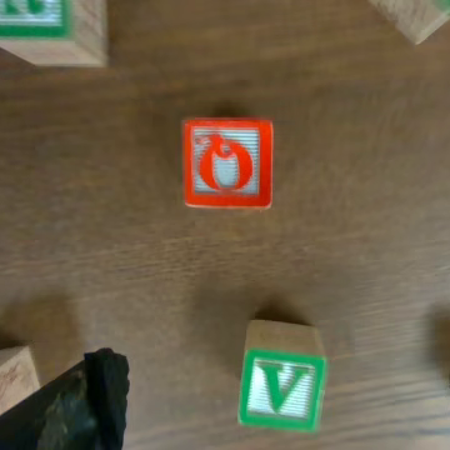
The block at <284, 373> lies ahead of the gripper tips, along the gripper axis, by 4.3 cm.
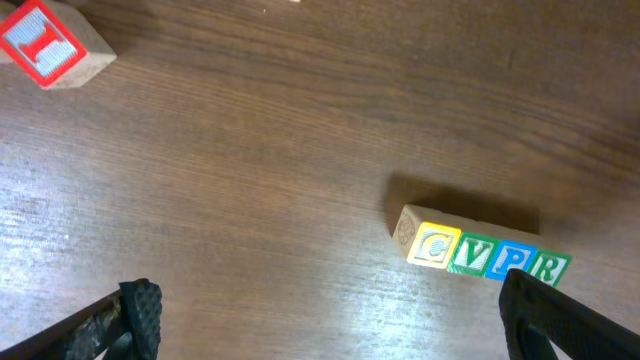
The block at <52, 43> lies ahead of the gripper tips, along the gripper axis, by 9.2 cm.
